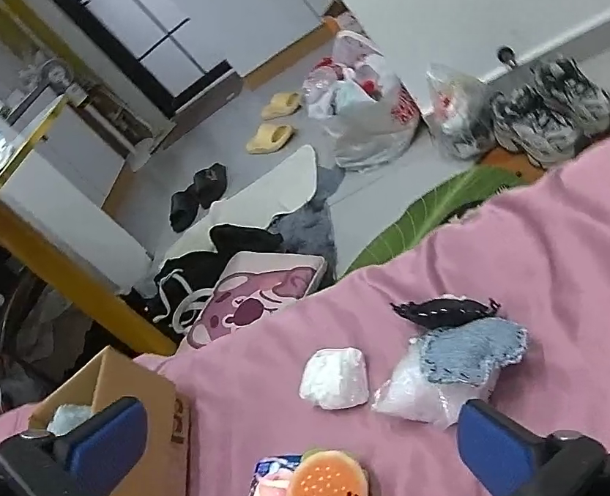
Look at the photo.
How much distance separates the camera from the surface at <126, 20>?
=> The surface at <126, 20> sits about 9.1 ft away.
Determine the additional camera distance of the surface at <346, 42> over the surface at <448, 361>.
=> Close to 3.6 ft.
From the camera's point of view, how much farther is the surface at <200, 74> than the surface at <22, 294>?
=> The surface at <200, 74> is 5.4 ft farther back.
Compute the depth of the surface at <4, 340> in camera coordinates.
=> 4.1 ft.
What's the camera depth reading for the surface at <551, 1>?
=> It's 3.6 ft away.
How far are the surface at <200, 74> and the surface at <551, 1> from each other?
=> roughly 7.5 ft
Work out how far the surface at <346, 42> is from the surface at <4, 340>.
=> About 3.9 ft, straight-line.
